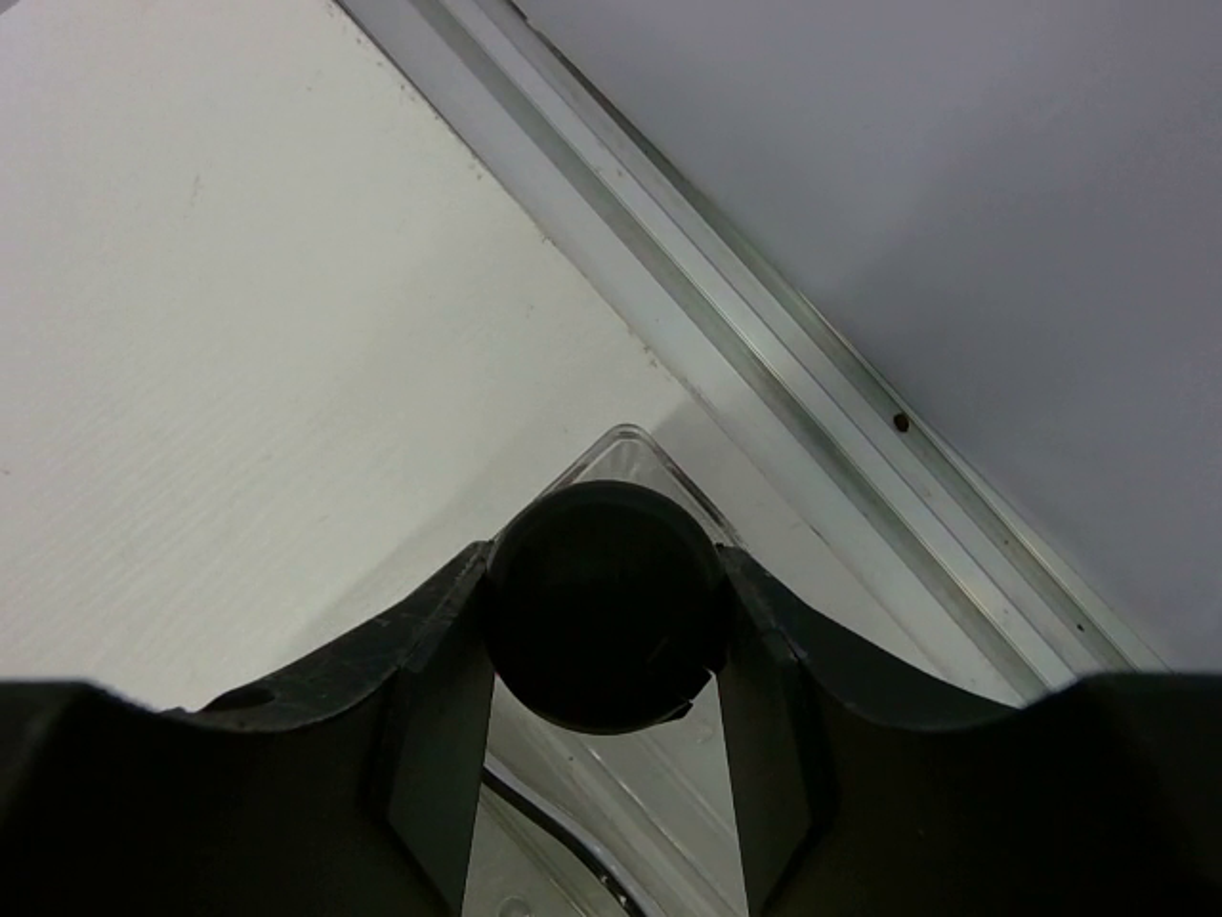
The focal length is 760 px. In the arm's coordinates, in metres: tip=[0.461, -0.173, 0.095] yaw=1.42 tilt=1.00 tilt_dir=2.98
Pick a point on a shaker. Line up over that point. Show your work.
Shaker: at (602, 608)
Spot straight below the gripper: (604, 561)
Error right in the image ≈ -0.001 m
Error up in the image ≈ -0.008 m
Image right, in the arm's axes = (cos(yaw), sin(yaw)) = (cos(1.42), sin(1.42)) = (0.150, 0.989)
Image up, in the arm's axes = (-sin(yaw), cos(yaw)) = (-0.989, 0.150)
Move = error right * image right + error up * image up = -0.001 * (0.150, 0.989) + (-0.008) * (-0.989, 0.150) = (0.008, -0.002) m
Goal = tip + move = (0.461, -0.173) + (0.008, -0.002) = (0.469, -0.175) m
Length of the move = sqrt(0.008^2 + (-0.002)^2) = 0.008 m
Lined up already (within 0.02 m)? 0.008 < 0.02, so yes
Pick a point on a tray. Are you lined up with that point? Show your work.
Tray: at (646, 451)
Spot straight below the gripper: (604, 561)
Error right in the image ≈ 0.014 m
Error up in the image ≈ 0.035 m
Image right, in the arm's axes = (cos(yaw), sin(yaw)) = (cos(1.42), sin(1.42)) = (0.150, 0.989)
Image up, in the arm's axes = (-sin(yaw), cos(yaw)) = (-0.989, 0.150)
Move = error right * image right + error up * image up = 0.014 * (0.150, 0.989) + 0.035 * (-0.989, 0.150) = (-0.033, 0.019) m
Goal = tip + move = (0.461, -0.173) + (-0.033, 0.019) = (0.428, -0.154) m
Length of the move = sqrt((-0.033)^2 + 0.019^2) = 0.038 m
Lined up (within 0.02 m)? 0.038 >= 0.02, so no
